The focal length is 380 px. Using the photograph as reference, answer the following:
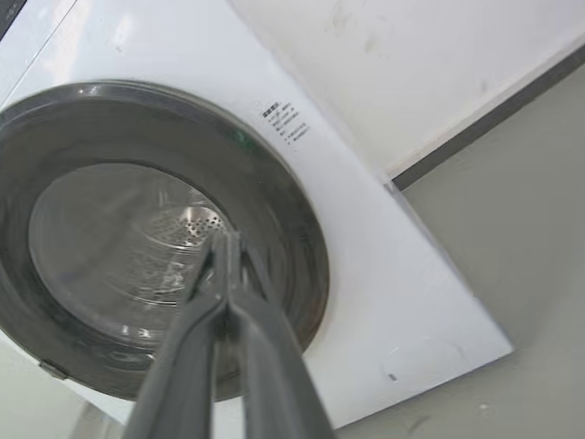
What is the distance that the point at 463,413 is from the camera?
606 millimetres

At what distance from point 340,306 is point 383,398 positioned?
21.1 cm

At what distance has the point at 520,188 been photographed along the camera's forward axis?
2.816 ft

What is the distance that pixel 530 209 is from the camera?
802 millimetres

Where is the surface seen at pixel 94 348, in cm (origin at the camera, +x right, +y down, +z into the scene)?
(-30.2, 19.8, 54.0)

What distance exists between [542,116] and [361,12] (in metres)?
0.472

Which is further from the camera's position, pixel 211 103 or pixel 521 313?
pixel 521 313

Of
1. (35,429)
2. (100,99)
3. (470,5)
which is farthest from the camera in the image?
(35,429)

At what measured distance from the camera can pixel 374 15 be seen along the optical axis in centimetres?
90.8

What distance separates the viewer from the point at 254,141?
0.374 meters

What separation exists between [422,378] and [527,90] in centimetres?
75.7

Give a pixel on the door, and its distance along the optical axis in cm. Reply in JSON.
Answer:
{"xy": [136, 238], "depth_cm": 53.8}

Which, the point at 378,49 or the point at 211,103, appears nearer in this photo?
the point at 211,103

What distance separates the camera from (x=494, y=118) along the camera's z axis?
103.2cm

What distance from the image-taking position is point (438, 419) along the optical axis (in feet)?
2.035

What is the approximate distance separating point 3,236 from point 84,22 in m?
0.291

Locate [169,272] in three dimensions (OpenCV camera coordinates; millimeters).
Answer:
(-193, 83, 572)

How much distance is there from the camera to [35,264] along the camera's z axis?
1.592 ft
